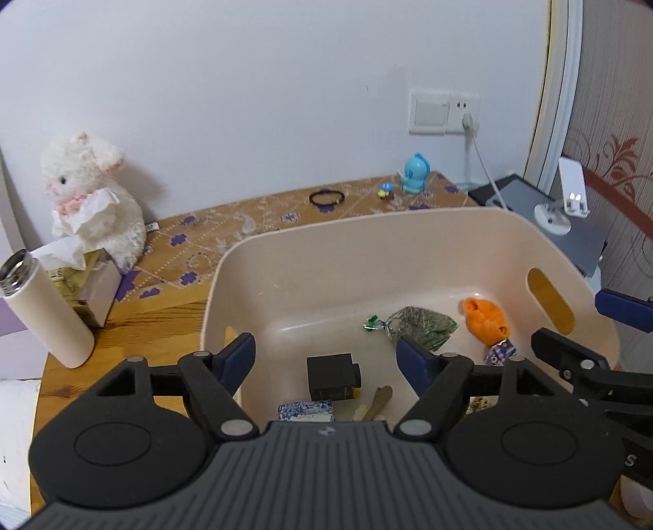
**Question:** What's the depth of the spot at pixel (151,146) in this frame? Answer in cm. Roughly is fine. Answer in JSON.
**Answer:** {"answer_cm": 42}

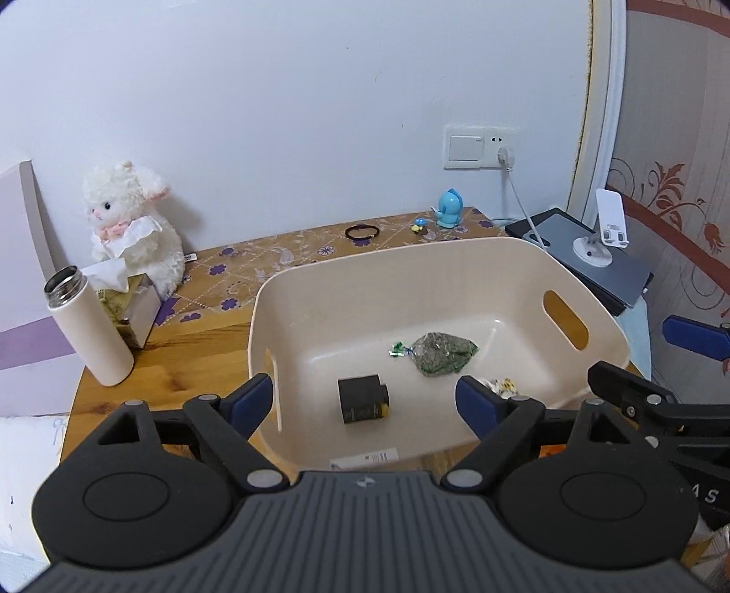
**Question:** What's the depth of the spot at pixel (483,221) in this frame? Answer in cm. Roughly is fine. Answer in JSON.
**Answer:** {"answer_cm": 64}

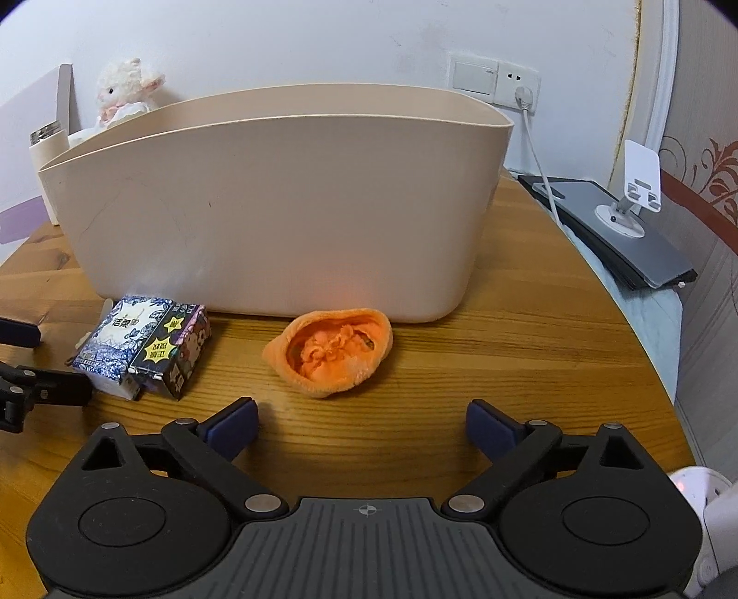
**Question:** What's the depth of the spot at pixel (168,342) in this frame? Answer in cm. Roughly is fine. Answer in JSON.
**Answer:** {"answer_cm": 16}

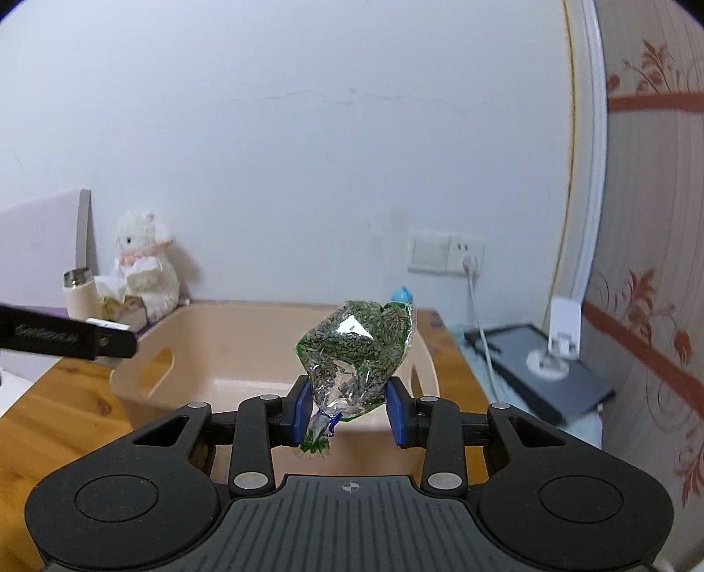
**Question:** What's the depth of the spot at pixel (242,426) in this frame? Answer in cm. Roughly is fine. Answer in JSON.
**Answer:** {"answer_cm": 8}

